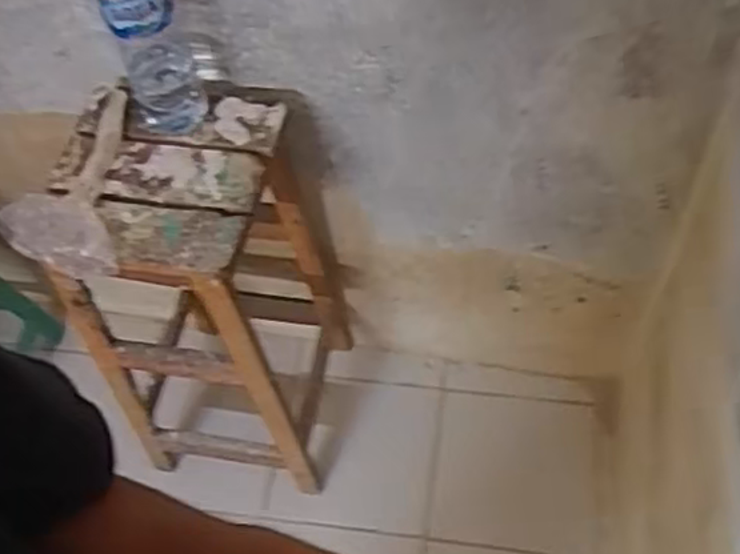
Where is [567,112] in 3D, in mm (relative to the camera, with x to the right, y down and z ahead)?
(261, -218, 1128)

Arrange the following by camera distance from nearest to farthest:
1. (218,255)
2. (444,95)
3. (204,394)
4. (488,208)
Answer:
1. (218,255)
2. (444,95)
3. (488,208)
4. (204,394)

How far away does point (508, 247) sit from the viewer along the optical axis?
4.432 feet

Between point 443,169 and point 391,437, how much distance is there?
584 millimetres

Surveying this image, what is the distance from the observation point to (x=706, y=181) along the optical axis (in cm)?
112.2

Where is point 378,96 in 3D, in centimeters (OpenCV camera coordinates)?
(1.1, -24.7, 117.1)

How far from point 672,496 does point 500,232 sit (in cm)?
45.7

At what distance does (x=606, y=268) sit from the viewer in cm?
132.9

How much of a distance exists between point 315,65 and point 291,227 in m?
0.320

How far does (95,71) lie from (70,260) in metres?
0.356

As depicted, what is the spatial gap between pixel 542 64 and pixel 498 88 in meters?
0.071

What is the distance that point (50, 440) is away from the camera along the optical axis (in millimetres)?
383

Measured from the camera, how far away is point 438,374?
164.5 centimetres

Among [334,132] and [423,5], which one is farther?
[334,132]

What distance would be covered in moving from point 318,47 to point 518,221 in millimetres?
408

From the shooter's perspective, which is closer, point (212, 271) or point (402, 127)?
point (212, 271)

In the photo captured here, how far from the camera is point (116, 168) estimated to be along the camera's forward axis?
111.7cm

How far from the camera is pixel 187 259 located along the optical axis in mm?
1031

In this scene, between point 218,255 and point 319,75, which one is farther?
point 319,75

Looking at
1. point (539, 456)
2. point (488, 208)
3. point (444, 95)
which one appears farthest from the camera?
point (539, 456)

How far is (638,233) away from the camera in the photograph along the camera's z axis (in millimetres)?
1243

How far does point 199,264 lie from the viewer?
3.380ft

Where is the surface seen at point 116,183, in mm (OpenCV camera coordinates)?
(-329, -122, 1115)
